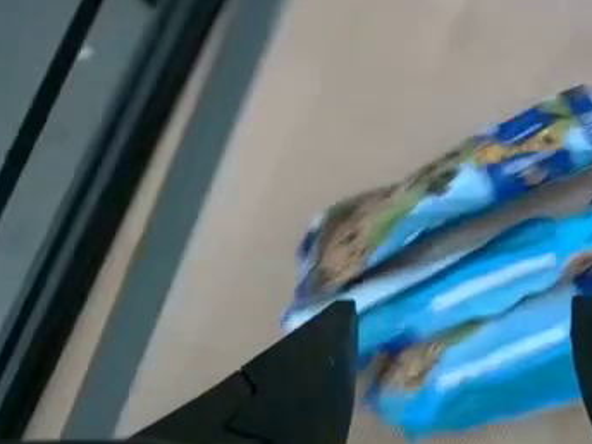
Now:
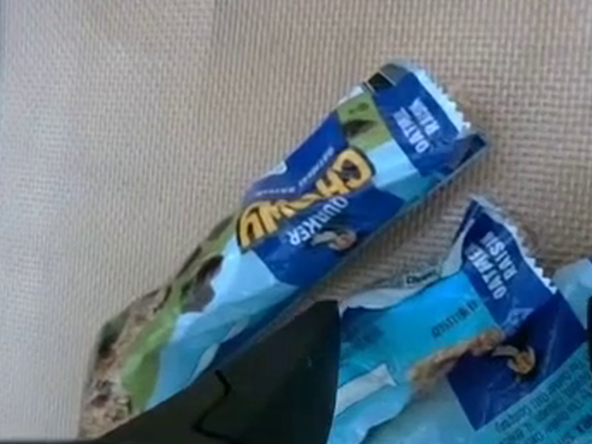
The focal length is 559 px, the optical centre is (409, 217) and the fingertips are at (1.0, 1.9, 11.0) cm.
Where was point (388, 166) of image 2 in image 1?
[575, 142]
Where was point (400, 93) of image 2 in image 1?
[588, 103]
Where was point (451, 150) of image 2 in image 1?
out of view
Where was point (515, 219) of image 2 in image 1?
out of view
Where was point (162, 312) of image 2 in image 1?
[411, 192]
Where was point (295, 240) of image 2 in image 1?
[507, 171]
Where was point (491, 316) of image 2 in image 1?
out of view
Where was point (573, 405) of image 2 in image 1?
out of view
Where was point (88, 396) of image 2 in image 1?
[333, 238]
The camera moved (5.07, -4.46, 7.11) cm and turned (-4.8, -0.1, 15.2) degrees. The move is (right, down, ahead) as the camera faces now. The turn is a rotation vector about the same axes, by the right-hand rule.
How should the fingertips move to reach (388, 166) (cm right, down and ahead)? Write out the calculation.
Match in image 1: (575, 142)
Lens distortion: small
Corrected for the turn = (575, 142) rotated by (4.8, 0.1, -15.2) degrees = (547, 52)
Shift in x = 547 - 388 = 159 px
Pixels from centre = 547 - 409 = 138 px
Depth = (focal length × move right - pixels from centre × move ahead) / shift = (559 × 5.07 - 138 × 7.11) / 159 = (2834.13 - 981.18) / 159 = 1852.95 / 159 = 11.7 cm
Right of the camera = (x - centre x) × depth / focal length = (388 - 409) × 11.7 / 559 = -0.4 cm
Down from the camera = (y - centre y) × depth / focal length = (166 - 217) × 11.7 / 559 = -1.1 cm
Offset = (right, down, depth) - fingertips = (-0.4, -1.1, 11.7) - (1.0, 1.9, 11.0) = (-1.4, -3.0, 0.7) cm
Would closing now pinch that exact spot? no
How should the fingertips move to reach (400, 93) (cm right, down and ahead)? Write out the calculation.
Match in image 1: (588, 103)
Lens distortion: small
Corrected for the turn = (588, 103) rotated by (4.8, 0.1, -15.2) degrees = (550, 9)
Shift in x = 550 - 400 = 150 px
Pixels from centre = 550 - 409 = 141 px
Depth = (focal length × move right - pixels from centre × move ahead) / shift = (559 × 5.07 - 141 × 7.11) / 150 = (2834.13 - 1002.51) / 150 = 1831.62 / 150 = 12.2 cm
Right of the camera = (x - centre x) × depth / focal length = (400 - 409) × 12.2 / 559 = -0.2 cm
Down from the camera = (y - centre y) × depth / focal length = (93 - 217) × 12.2 / 559 = -2.7 cm
Offset = (right, down, depth) - fingertips = (-0.2, -2.7, 12.2) - (1.0, 1.9, 11.0) = (-1.2, -4.6, 1.2) cm
Would closing now pinch that exact spot? no
